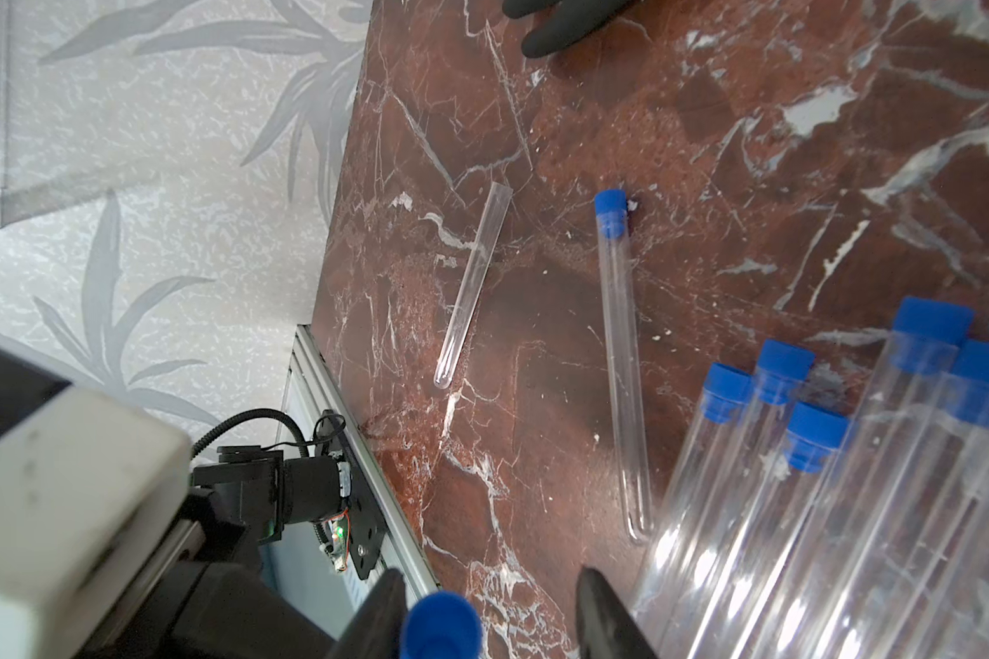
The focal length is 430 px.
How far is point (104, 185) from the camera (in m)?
0.52
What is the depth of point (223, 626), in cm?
11.1
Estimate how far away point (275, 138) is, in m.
0.59
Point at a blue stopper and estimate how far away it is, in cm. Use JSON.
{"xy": [440, 633], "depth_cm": 8.2}
